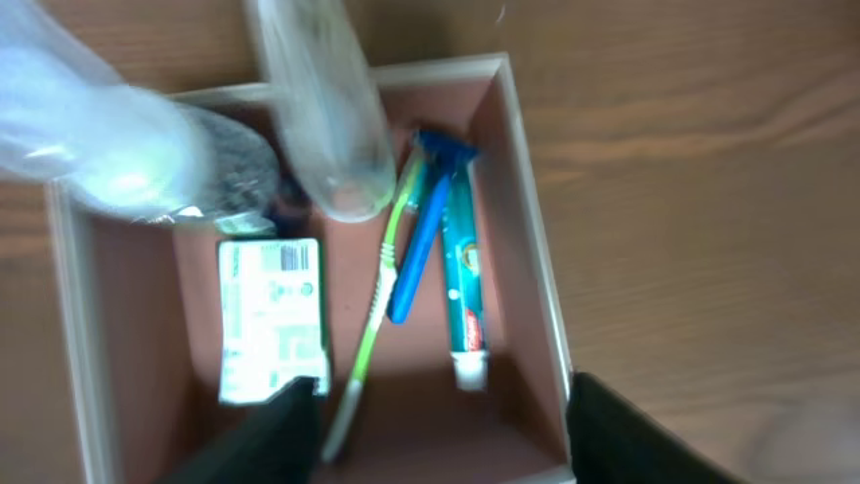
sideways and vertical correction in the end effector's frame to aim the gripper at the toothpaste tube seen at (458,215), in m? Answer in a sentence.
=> It's 0.016 metres right and 0.027 metres down.
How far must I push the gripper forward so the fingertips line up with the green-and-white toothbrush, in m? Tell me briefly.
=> 0.181 metres ahead.
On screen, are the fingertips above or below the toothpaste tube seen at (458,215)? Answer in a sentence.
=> In the photo, the fingertips are below the toothpaste tube seen at (458,215).
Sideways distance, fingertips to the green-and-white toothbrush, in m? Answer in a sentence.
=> It's 0.013 metres left.
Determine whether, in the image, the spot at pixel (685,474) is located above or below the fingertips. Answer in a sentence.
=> In the image, the spot at pixel (685,474) is below the fingertips.
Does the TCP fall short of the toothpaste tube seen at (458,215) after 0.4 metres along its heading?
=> No.
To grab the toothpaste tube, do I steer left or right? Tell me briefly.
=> Right, judging by the image.
